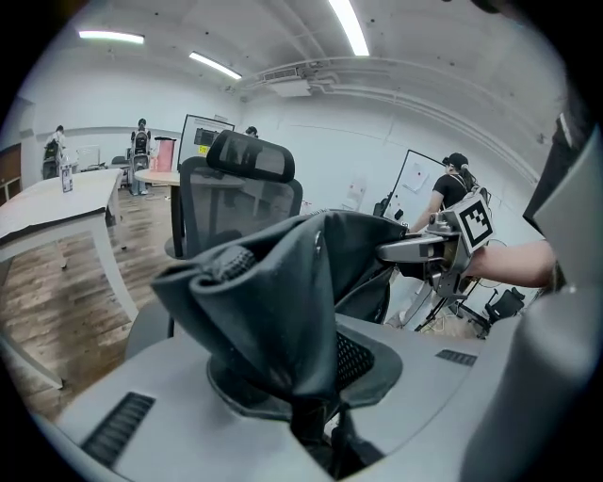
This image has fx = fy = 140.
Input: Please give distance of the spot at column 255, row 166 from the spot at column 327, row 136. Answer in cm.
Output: 282.4cm or so.
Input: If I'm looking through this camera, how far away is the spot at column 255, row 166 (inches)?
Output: I'd say 21.3in.
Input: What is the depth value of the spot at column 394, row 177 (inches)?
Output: Roughly 85.1in from the viewpoint.
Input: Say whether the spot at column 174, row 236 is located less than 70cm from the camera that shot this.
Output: No.
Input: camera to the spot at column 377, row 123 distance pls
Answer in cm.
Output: I'd say 207.3cm.
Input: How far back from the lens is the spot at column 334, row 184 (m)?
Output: The spot at column 334, row 184 sits about 2.729m away.
